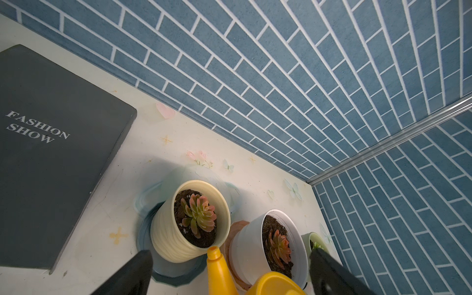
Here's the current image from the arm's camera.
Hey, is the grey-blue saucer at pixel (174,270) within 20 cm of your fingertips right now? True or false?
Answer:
false
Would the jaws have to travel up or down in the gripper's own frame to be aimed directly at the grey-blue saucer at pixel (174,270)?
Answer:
It's down in the gripper's frame.
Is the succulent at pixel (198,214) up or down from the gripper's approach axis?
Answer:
It's down.
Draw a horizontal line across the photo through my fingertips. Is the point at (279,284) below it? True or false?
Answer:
True.
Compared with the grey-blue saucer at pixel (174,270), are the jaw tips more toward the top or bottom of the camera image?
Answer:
The jaw tips are nearer the top of the camera image than the grey-blue saucer at pixel (174,270).
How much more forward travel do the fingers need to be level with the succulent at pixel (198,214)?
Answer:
12.7 cm ahead.
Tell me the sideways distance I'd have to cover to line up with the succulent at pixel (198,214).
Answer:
Probably 5.1 cm left.
